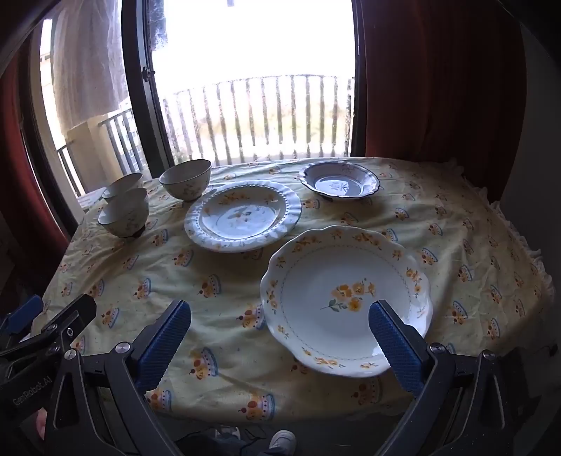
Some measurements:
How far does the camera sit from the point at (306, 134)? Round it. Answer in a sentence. The point at (306, 134) is at a depth of 29 in.
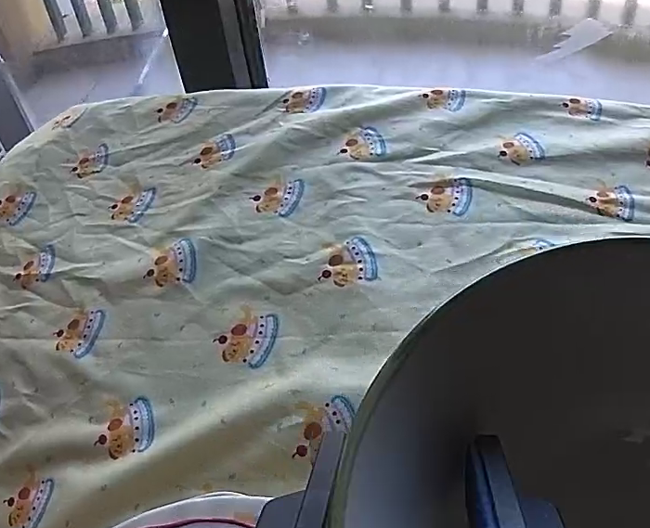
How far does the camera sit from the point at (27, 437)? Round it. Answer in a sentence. The point at (27, 437) is at a depth of 12 in.
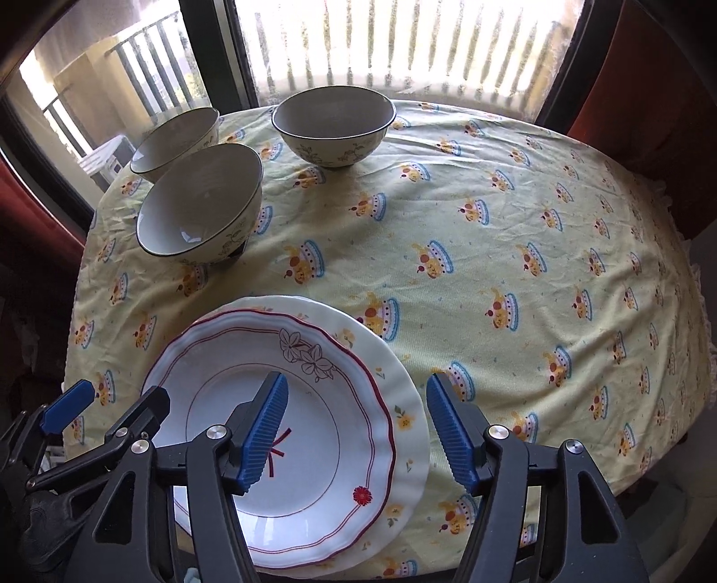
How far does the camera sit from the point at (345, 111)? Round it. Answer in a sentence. The point at (345, 111) is at a depth of 10 in.
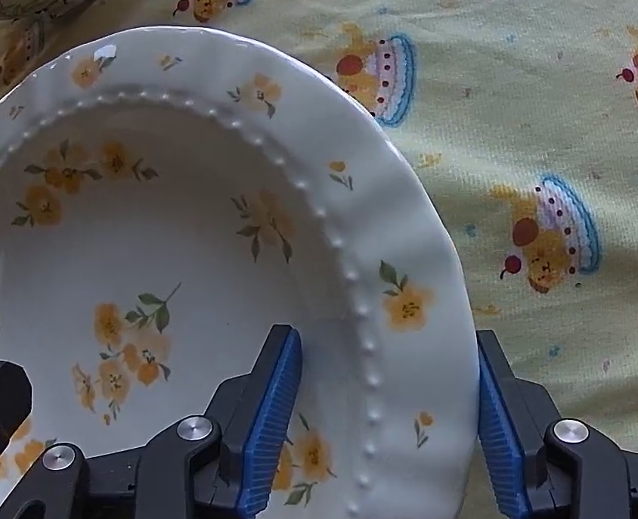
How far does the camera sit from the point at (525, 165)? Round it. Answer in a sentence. The point at (525, 165) is at a depth of 6 in.
